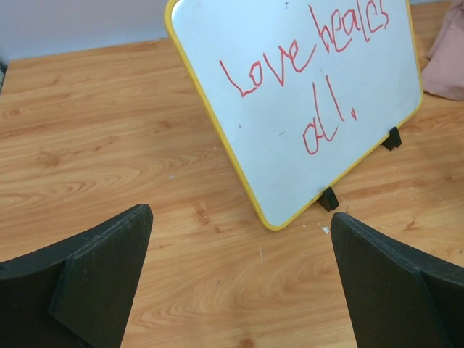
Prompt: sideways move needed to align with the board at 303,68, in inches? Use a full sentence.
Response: The lateral shift required before the jaws line up with the board at 303,68 is 2.6 inches to the right.

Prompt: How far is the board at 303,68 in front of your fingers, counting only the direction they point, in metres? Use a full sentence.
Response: The gripper's remaining advance to be level with the board at 303,68 is 0.248 metres.

